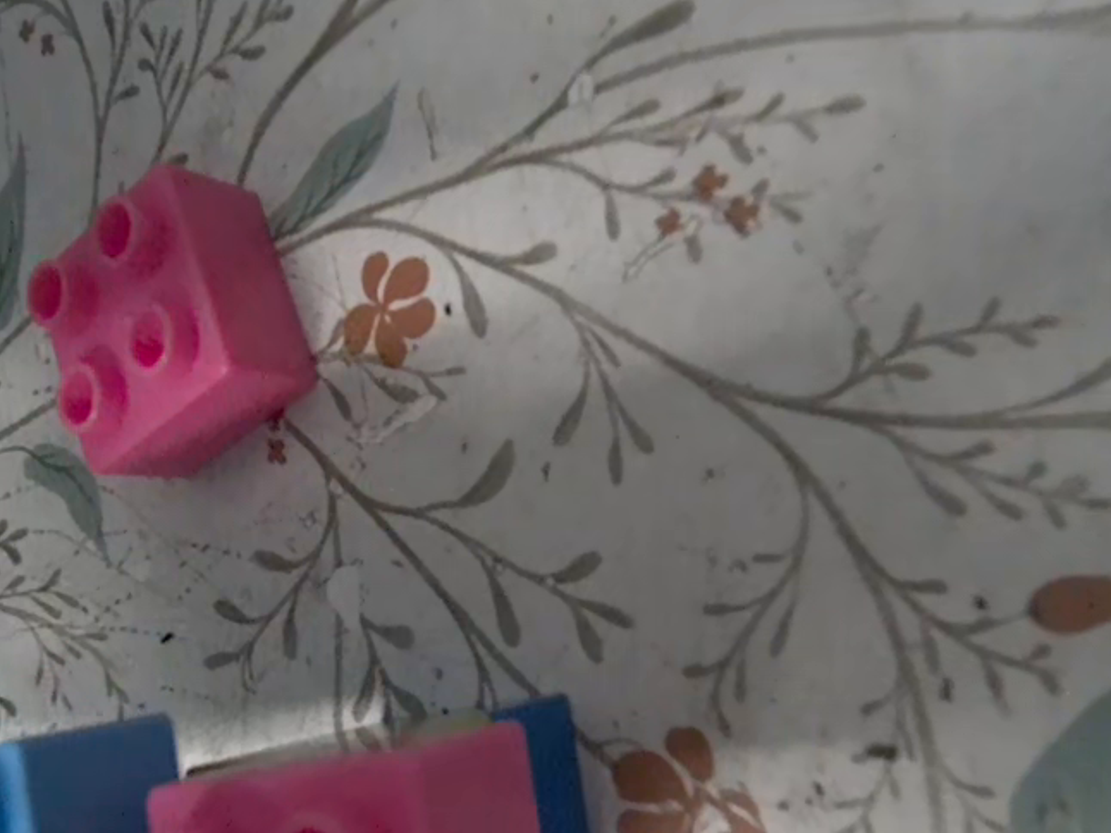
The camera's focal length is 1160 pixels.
Q: Does a leftward nudge carry the pink brick at pixel (164, 308) away from the centre or toward the centre of the image?
A. away from the centre
B. toward the centre
A: A
Q: If the pink brick at pixel (164, 308) is the target, which direction of camera turn would correct the aim, right or left?
A. left
B. right
A: A
